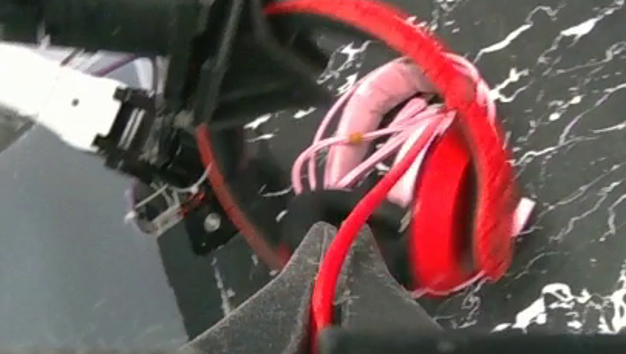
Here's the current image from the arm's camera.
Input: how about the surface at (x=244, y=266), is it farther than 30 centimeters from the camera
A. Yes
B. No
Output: A
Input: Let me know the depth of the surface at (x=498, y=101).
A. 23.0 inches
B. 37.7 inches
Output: A
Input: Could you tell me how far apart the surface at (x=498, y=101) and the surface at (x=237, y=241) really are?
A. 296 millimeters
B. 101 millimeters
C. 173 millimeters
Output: A
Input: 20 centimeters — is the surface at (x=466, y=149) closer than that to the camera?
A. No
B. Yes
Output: A
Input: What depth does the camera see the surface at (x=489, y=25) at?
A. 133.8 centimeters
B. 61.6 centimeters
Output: B
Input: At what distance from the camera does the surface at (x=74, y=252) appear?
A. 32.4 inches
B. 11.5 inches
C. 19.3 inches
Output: A
